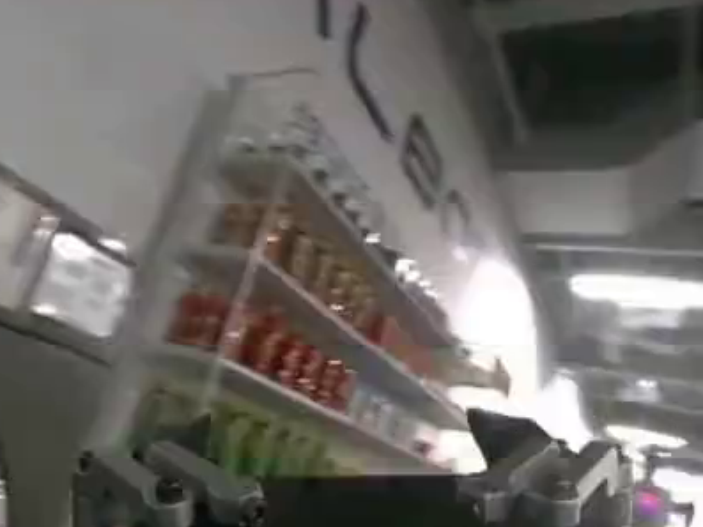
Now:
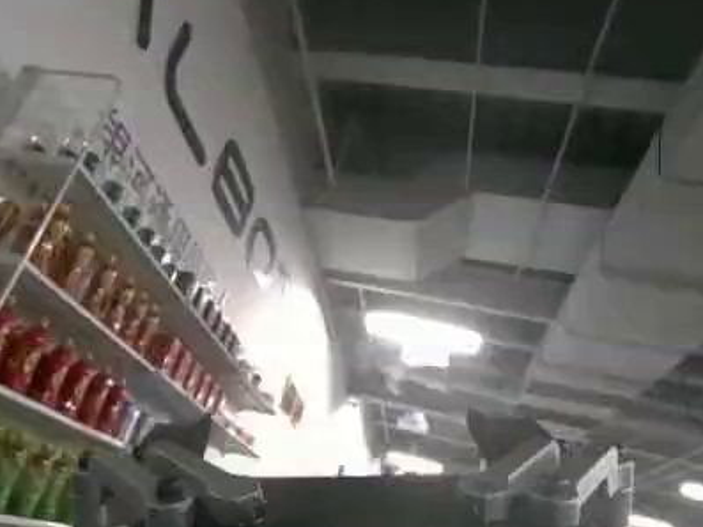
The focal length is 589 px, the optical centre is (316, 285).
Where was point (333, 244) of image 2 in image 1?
[531, 207]
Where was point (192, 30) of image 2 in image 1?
[367, 10]
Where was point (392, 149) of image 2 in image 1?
[587, 92]
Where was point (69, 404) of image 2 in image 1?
[307, 384]
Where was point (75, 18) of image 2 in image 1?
[265, 22]
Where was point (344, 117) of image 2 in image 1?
[528, 68]
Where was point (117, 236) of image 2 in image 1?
[327, 222]
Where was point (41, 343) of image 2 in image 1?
[277, 330]
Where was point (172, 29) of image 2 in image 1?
[347, 12]
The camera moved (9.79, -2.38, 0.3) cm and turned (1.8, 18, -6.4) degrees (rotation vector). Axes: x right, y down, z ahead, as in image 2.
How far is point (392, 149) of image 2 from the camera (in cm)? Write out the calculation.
Same point in image 1: (587, 92)
Lens distortion: small
Corrected for the turn = (587, 92) rotated by (-1.8, -18, 6.4) degrees = (401, 147)
Shift in x = 401 - 392 = 9 px, too small to triangulate
Depth by eye: about 510.8 cm
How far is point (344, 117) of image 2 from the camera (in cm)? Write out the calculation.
Same point in image 1: (528, 68)
Lens distortion: small
Corrected for the turn = (528, 68) rotated by (-1.8, -18, 6.4) degrees = (353, 115)
Shift in x = 353 - 344 = 9 px, too small to triangulate
Depth by eye: about 502.2 cm
